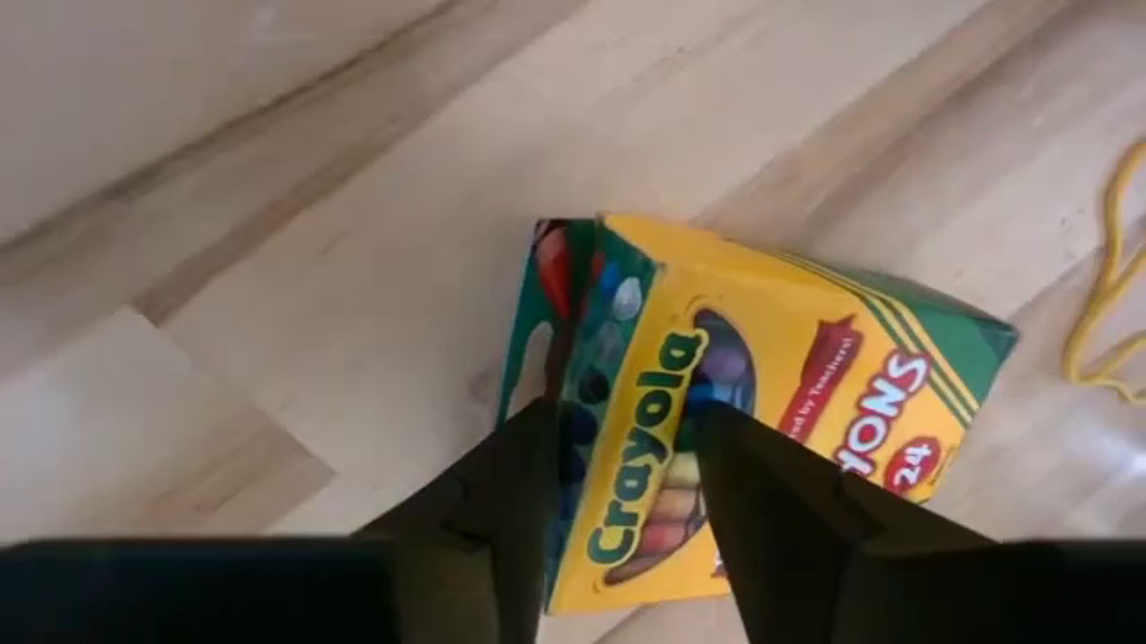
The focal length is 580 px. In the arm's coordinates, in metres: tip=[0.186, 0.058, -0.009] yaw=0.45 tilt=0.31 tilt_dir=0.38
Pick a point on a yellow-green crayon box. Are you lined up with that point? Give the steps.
Yellow-green crayon box: pixel (770, 403)
Spot straight below the gripper: (631, 428)
Error right in the image ≈ 0.021 m
Error up in the image ≈ 0.007 m
Image right, in the arm's axes = (cos(yaw), sin(yaw)) = (cos(0.45), sin(0.45)) = (0.900, 0.435)
Image up, in the arm's axes = (-sin(yaw), cos(yaw)) = (-0.435, 0.900)
Move = error right · image right + error up · image up = 0.021 · (0.900, 0.435) + 0.007 · (-0.435, 0.900) = (0.016, 0.015) m
Target = tip + move = (0.186, 0.058) + (0.016, 0.015) = (0.202, 0.073) m
Length of the move = √(0.016² + 0.015²) = 0.022 m
Lined up (within 0.02 m)? 0.022 ≥ 0.02, so no
